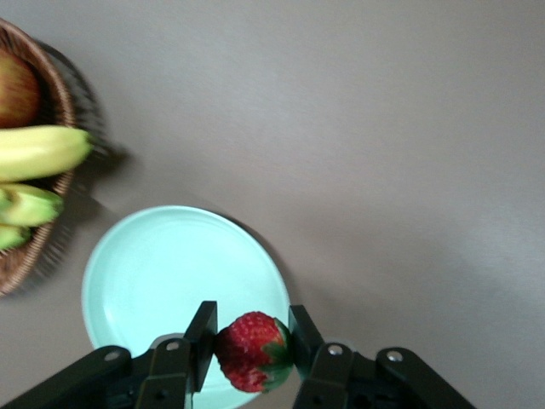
Q: Find the distance between the spot at pixel (256, 136) and the camera.
A: 29.3cm B: 48.7cm
A: A: 29.3cm
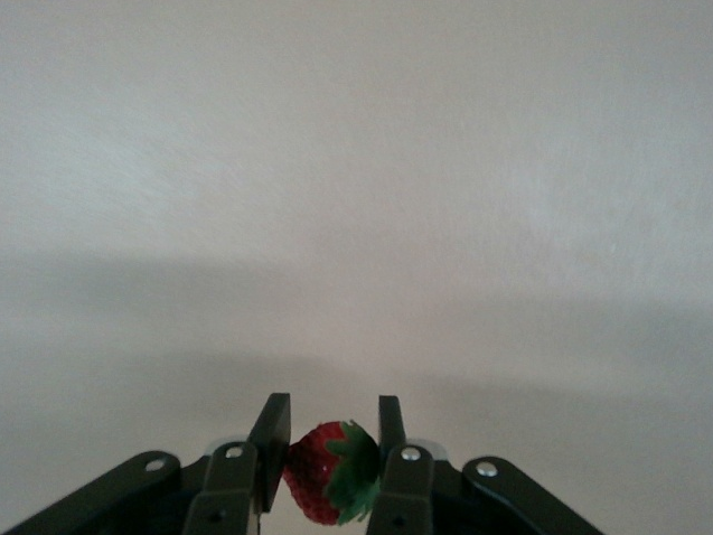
Q: Find the distance between the spot at pixel (309, 113) and the camera.
A: 38.9cm B: 14.9cm C: 24.1cm D: 62.8cm
A: C: 24.1cm
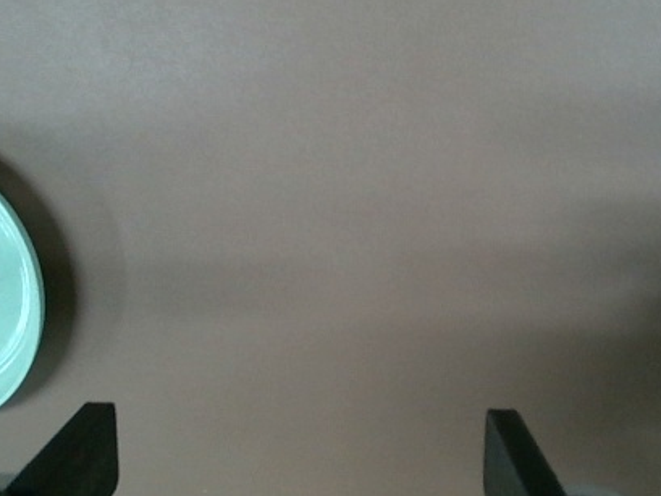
Q: Find the distance between the spot at pixel (178, 33) and the camera.
A: 35.7cm B: 11.4cm C: 20.1cm
A: A: 35.7cm
